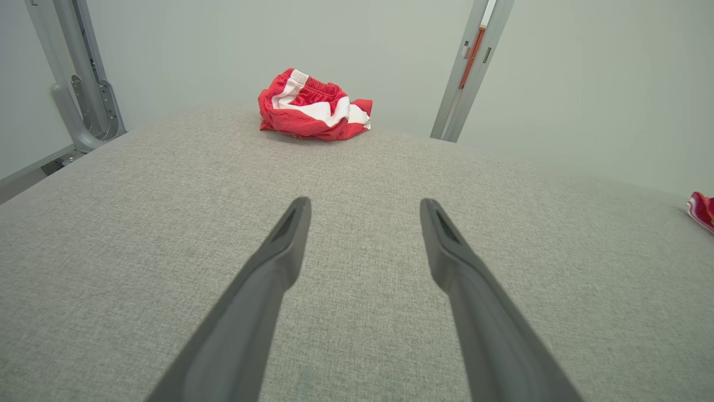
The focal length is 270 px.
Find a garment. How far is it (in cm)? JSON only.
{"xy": [308, 109], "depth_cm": 34.5}
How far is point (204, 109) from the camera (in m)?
0.428
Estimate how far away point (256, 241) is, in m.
0.220
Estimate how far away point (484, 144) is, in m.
0.770
